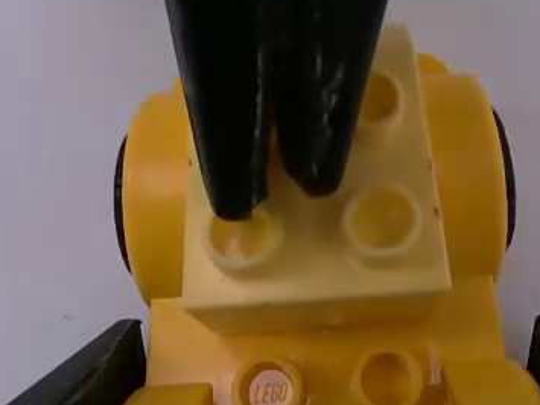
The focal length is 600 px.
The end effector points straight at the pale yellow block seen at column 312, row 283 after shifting 0.4 cm to the left and 2.4 cm up.
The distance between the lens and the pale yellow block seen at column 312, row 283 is 7.3 cm.
